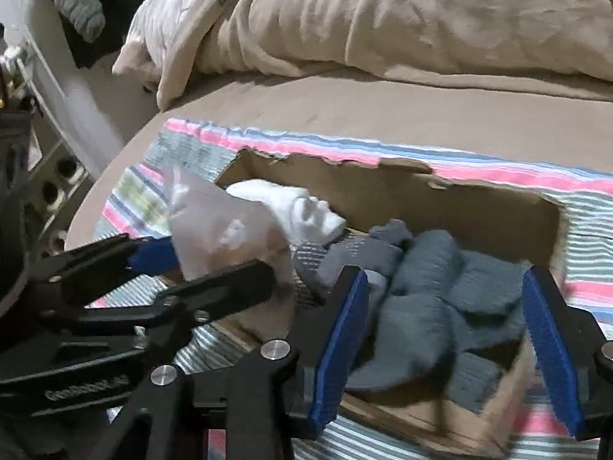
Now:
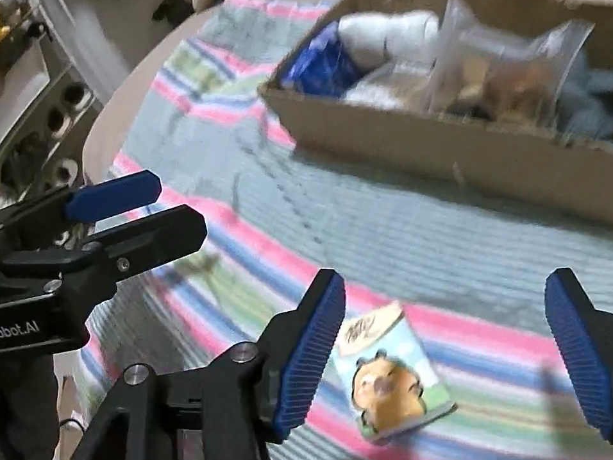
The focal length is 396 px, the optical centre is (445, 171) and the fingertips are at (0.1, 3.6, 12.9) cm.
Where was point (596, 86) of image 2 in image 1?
[457, 299]
